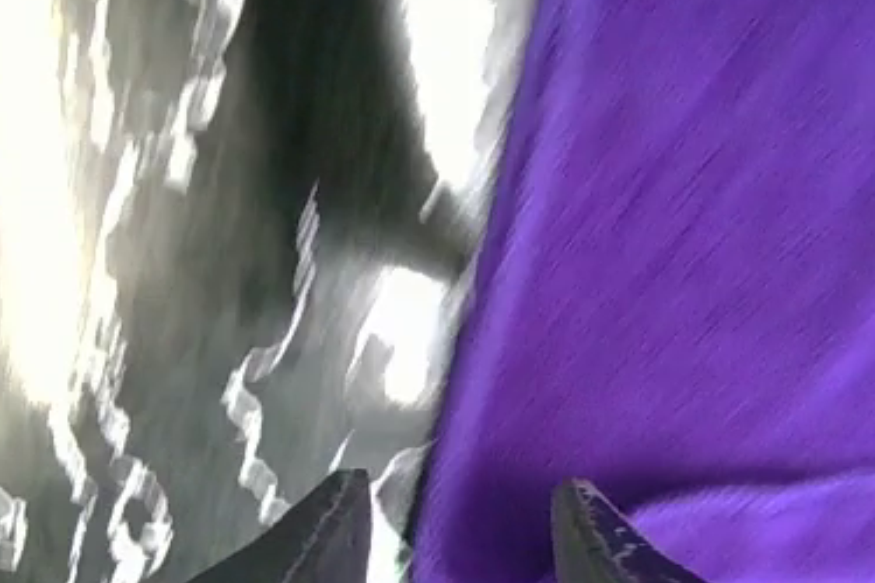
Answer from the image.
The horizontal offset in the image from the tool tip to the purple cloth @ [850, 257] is 8.1 centimetres to the right.
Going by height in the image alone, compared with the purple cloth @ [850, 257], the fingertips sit lower.
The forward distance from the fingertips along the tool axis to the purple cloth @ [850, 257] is 6.2 centimetres.
